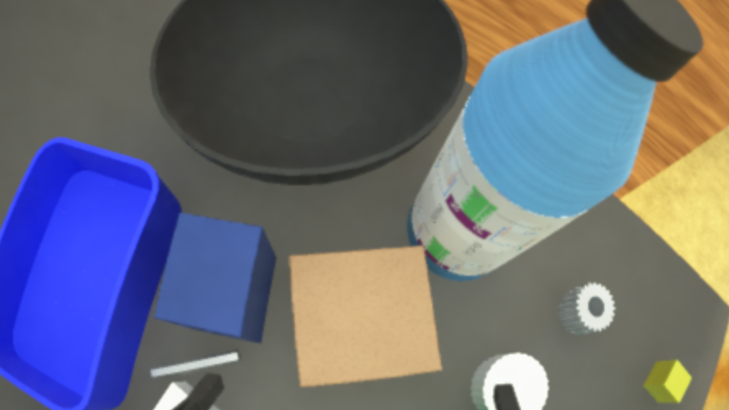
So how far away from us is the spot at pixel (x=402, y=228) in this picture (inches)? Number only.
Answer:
9.0
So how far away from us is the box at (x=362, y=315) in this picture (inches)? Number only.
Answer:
7.3
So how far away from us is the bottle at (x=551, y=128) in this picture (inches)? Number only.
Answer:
3.9
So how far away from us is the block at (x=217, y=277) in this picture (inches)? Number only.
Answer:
6.2
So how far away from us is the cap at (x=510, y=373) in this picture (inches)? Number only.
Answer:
7.2
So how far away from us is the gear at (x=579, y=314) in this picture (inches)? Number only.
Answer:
7.7
